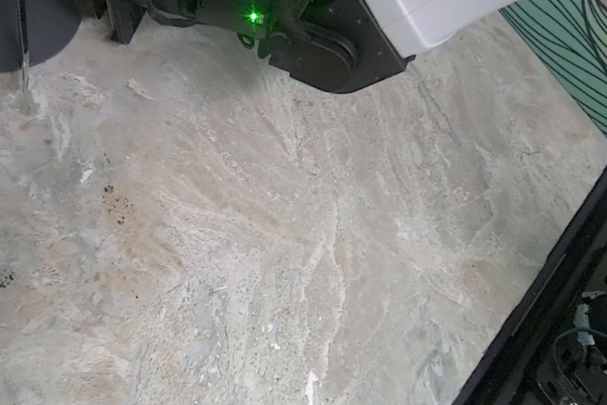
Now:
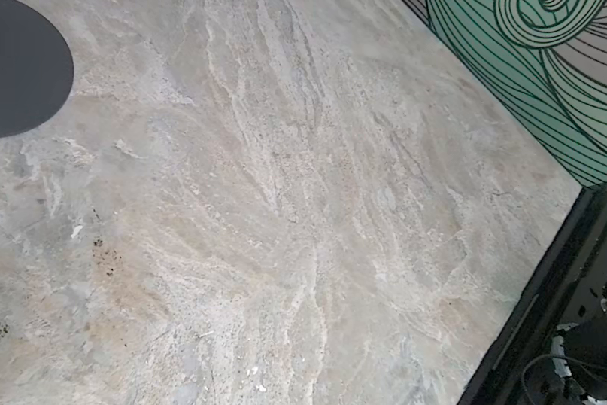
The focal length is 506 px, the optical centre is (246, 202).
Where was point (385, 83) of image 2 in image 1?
hidden
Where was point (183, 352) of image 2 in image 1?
[197, 307]
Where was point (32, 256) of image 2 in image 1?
[39, 200]
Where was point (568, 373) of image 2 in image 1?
[591, 342]
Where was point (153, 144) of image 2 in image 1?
[167, 85]
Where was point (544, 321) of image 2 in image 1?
[569, 288]
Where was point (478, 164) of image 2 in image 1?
[509, 120]
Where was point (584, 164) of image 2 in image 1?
out of view
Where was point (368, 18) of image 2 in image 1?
out of view
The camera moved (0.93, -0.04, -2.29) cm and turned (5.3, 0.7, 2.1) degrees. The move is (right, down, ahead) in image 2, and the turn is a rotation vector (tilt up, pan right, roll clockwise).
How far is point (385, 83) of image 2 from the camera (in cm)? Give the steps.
Match in image 1: hidden, so can't triangulate
Estimated depth: about 58.4 cm
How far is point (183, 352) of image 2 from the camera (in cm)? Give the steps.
Match in image 1: (197, 307)
Lens distortion: small, but non-square pixels can throw off triangulation
Estimated depth: about 35.4 cm
